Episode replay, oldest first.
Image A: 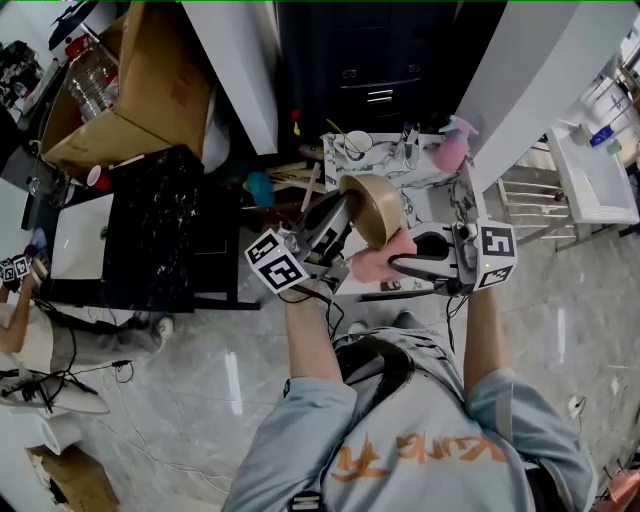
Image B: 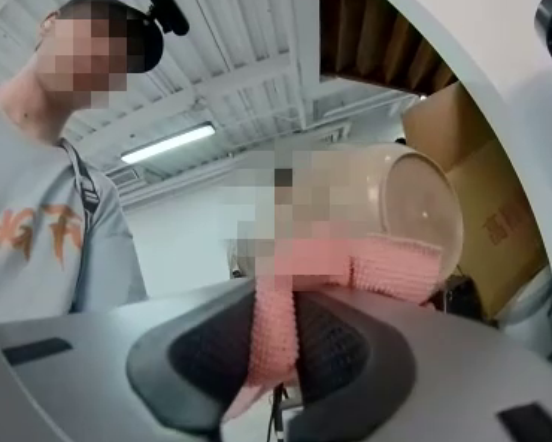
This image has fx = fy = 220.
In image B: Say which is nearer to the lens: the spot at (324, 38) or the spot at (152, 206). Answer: The spot at (324, 38).
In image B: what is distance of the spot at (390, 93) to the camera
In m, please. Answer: 2.56 meters.
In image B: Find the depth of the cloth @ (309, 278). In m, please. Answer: 0.11 meters.
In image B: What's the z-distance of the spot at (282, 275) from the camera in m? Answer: 0.11 meters.
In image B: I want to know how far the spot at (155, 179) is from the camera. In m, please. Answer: 3.63 meters.
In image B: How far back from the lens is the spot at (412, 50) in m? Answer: 1.44 meters.
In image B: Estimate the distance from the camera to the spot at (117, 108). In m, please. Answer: 1.94 meters.
